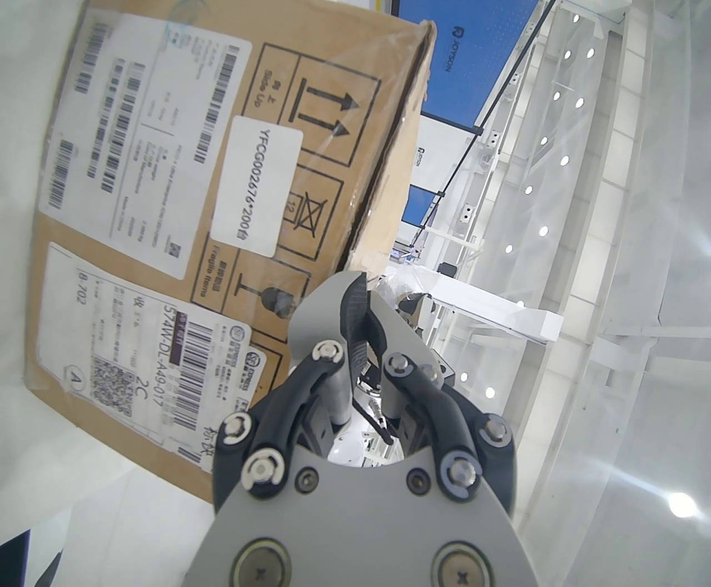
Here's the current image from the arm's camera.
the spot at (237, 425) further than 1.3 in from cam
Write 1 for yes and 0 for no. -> 1
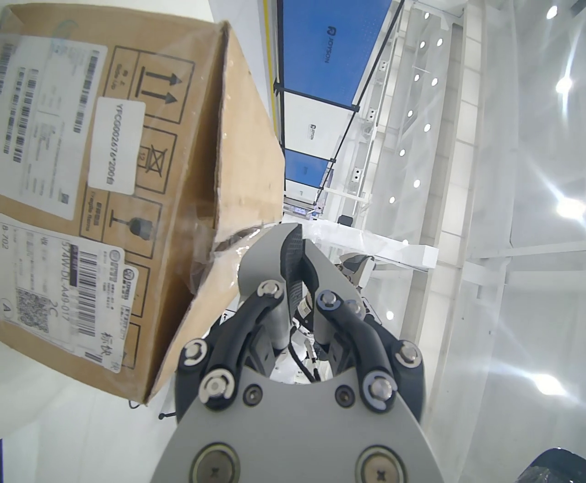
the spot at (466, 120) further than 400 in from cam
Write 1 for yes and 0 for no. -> 0
